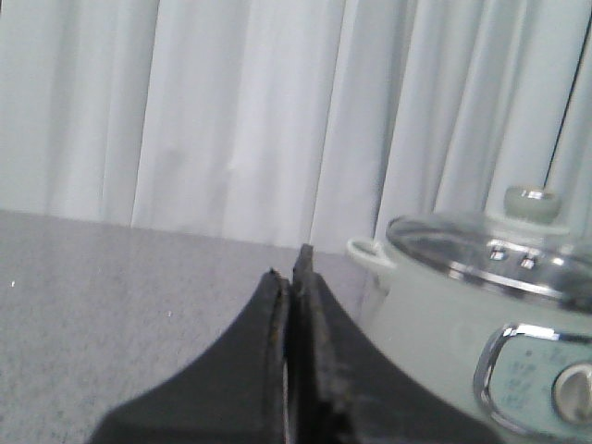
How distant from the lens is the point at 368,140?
2.584 feet

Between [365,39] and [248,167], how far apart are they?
29.1 cm

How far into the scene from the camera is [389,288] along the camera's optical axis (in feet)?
1.271

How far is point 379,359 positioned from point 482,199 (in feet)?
2.711

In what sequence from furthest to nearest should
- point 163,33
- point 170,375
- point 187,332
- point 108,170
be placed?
point 108,170, point 163,33, point 187,332, point 170,375

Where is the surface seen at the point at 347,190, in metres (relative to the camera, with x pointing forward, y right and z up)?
(0.806, 0.090, 0.020)

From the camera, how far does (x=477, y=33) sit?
0.748m

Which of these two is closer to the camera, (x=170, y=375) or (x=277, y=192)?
(x=170, y=375)

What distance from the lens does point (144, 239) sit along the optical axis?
760 mm

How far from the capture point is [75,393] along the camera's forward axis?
350mm

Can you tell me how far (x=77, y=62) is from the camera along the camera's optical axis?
0.741 metres

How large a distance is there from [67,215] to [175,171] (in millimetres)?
207

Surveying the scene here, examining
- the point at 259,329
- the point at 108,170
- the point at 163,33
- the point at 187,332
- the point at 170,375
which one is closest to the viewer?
the point at 259,329

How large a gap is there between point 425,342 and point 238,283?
323 mm

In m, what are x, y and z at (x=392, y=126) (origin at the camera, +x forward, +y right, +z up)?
(0.788, 0.166, 0.131)

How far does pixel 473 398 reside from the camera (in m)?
0.324

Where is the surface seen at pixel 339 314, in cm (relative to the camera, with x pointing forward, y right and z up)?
(9.2, 0.9, -2.3)

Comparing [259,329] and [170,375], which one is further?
[170,375]

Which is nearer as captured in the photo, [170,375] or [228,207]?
[170,375]

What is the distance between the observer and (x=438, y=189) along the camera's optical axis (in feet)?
2.642

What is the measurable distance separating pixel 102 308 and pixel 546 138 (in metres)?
0.740

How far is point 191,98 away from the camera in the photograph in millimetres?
763

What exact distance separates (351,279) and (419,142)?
0.881ft
